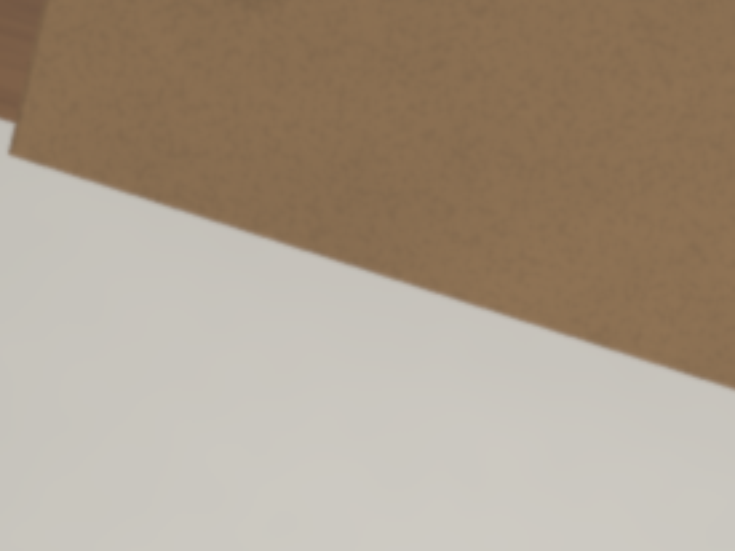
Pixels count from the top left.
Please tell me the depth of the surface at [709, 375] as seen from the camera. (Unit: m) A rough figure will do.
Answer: 0.18
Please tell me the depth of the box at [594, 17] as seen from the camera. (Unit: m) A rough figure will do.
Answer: 0.17
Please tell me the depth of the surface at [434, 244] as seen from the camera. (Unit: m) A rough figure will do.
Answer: 0.18
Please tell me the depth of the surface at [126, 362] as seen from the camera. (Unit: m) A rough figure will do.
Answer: 0.25
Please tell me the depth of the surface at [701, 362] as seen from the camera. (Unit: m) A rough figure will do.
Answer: 0.18
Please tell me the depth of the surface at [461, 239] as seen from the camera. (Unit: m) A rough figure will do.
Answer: 0.18
